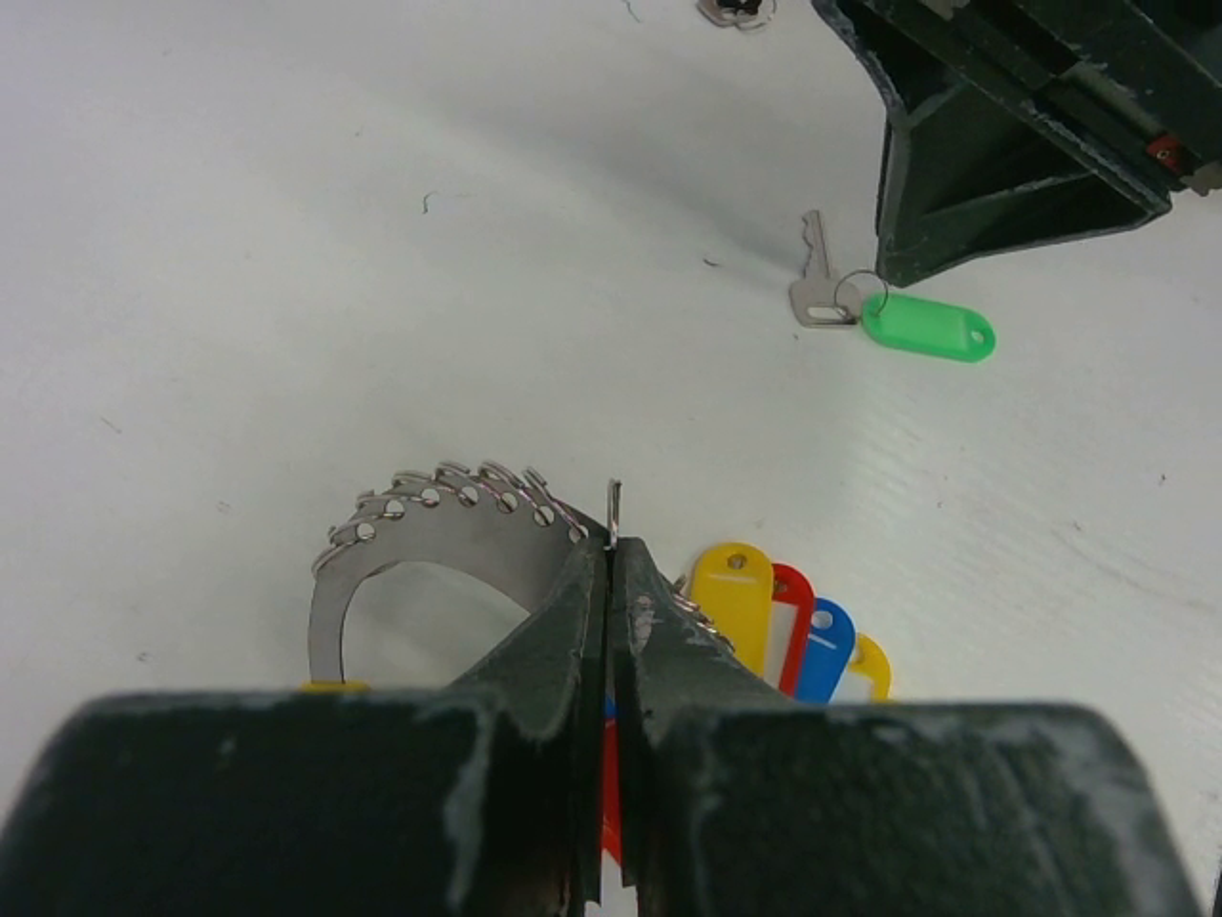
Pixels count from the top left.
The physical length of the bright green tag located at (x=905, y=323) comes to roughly 48 millimeters.
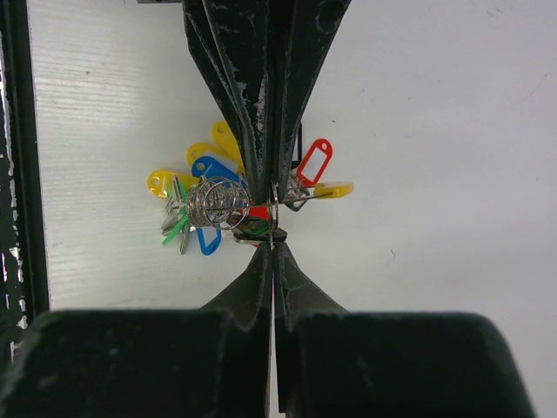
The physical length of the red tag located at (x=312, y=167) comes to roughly 49 millimeters.
